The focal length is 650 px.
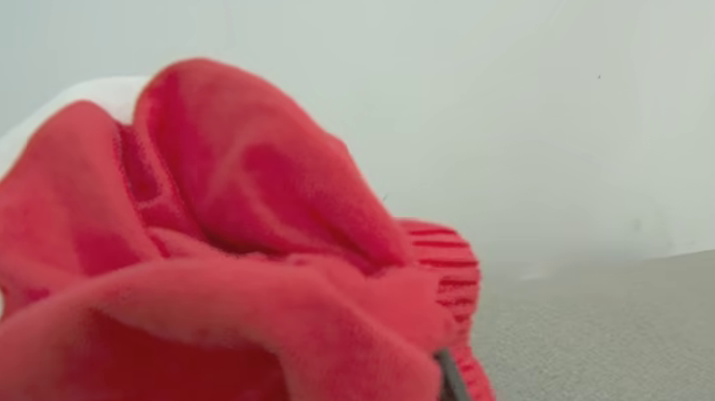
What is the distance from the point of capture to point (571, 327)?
2.159 ft

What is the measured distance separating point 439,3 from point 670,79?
0.553m

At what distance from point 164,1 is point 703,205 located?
125.8 cm

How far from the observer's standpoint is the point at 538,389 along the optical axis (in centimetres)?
55.9

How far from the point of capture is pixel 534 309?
683 millimetres

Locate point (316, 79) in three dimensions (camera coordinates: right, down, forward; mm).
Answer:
(-44, -131, 744)

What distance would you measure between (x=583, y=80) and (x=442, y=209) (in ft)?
0.978

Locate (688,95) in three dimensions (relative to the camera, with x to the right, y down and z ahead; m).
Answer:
(0.598, -0.189, 1.192)

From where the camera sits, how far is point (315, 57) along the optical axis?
73.1 centimetres

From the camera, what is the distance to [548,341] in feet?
2.060

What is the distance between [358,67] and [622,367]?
433 mm

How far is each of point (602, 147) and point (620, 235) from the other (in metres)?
0.257

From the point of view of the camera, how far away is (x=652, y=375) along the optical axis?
592mm

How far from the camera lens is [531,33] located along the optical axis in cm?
90.5

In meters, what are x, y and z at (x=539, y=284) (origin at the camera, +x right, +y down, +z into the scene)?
(0.212, 0.098, 0.745)

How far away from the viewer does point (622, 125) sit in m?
1.117

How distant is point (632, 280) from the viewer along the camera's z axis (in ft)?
2.613
